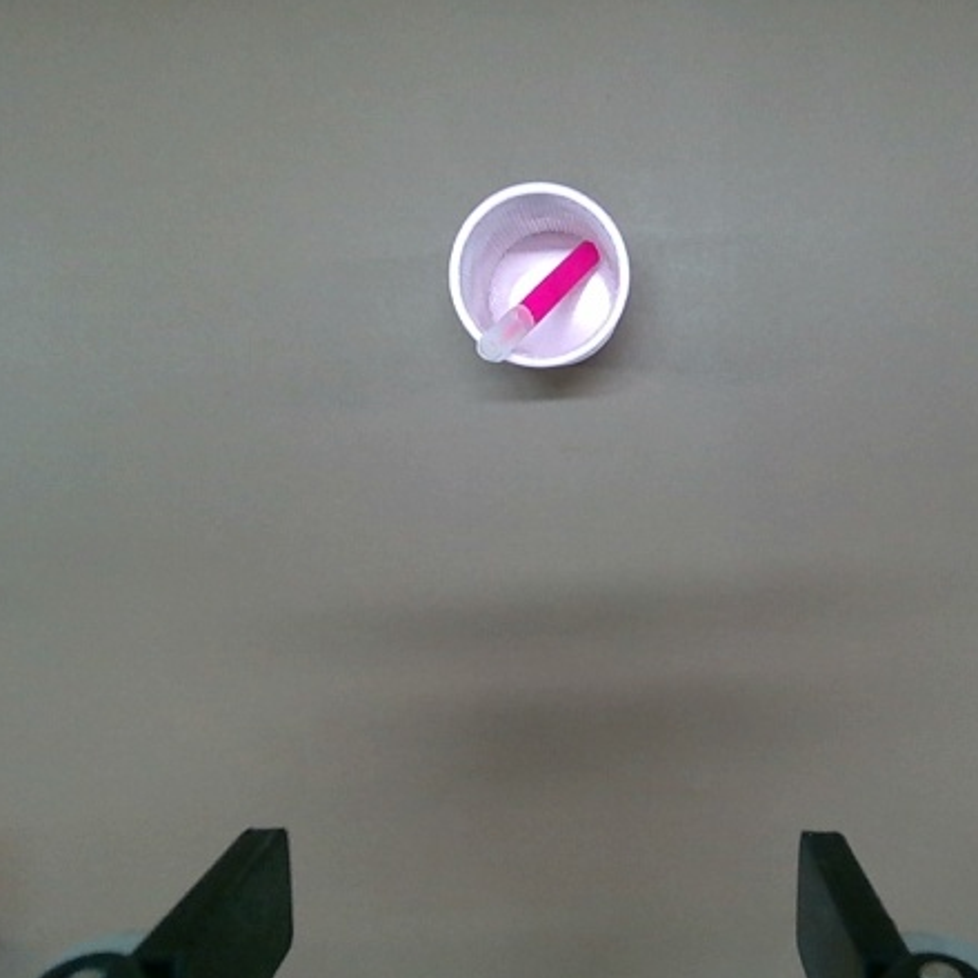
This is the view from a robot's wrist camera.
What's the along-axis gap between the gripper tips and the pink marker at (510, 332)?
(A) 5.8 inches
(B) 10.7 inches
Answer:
B
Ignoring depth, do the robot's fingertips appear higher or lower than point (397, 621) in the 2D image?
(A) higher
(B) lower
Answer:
B
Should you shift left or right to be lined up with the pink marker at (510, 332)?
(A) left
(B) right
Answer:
A
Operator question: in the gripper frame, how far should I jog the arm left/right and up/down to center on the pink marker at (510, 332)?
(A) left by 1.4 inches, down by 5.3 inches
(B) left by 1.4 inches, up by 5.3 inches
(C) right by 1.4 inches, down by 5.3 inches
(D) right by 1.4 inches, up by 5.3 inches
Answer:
B
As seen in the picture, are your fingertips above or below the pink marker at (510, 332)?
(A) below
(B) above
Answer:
A
